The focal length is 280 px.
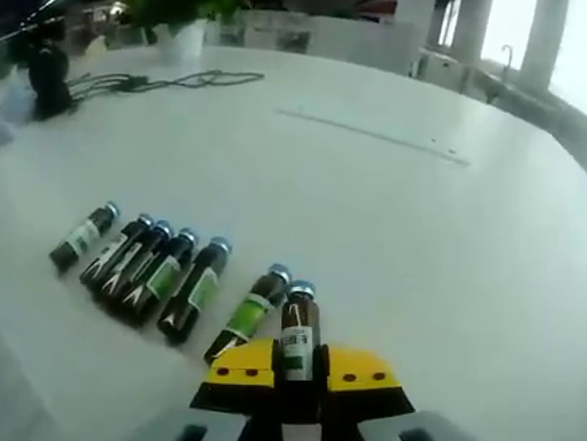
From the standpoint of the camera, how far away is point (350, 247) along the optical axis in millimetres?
200

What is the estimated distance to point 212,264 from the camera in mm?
160

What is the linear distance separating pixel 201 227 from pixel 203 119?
215 mm

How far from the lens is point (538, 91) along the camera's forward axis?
130.0 cm

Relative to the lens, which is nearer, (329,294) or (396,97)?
(329,294)

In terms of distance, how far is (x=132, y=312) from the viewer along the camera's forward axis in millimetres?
134

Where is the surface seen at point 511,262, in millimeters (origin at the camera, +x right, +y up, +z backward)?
(191, -40, -195)

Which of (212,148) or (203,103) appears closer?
(212,148)

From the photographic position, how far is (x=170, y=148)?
0.292 metres

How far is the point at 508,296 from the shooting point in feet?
0.547

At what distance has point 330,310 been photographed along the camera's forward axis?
16.0cm

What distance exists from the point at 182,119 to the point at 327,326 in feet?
1.090

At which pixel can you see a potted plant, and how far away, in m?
[181, 4], 0.544 m

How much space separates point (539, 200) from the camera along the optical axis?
28.4 centimetres

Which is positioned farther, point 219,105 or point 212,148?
point 219,105

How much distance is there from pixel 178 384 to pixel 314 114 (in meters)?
0.377

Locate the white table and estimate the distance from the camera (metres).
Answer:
(429, 239), 0.212 metres

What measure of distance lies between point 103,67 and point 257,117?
80.7 centimetres

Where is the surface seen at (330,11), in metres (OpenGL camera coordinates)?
(0.554, 3.411, -3.683)
